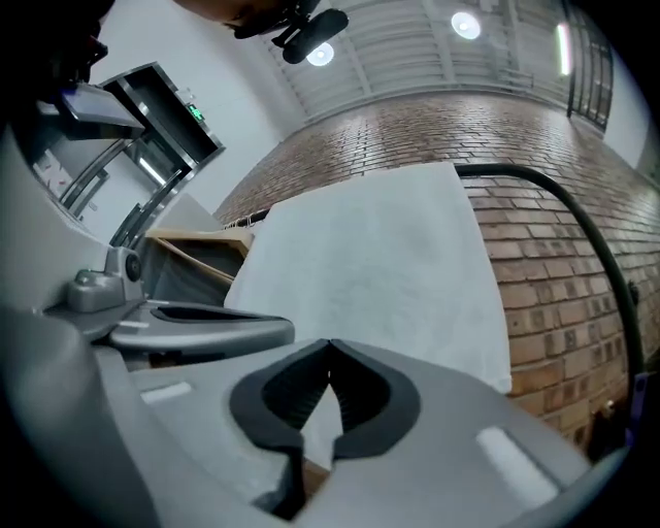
Input: camera to the point at (272, 147) distance pls
Output: Depth: 230.2cm.
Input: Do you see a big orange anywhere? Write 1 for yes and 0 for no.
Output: 0
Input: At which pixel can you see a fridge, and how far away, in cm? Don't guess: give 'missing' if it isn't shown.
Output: missing
Input: cloth visible? Write 1 for yes and 0 for no.
Output: 1
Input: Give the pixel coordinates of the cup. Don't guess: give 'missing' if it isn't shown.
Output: missing
